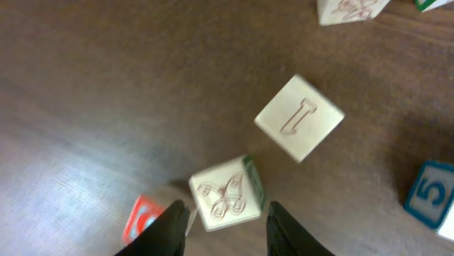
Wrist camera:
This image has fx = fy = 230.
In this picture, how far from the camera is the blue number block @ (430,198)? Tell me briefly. About 4.3 inches from the camera.
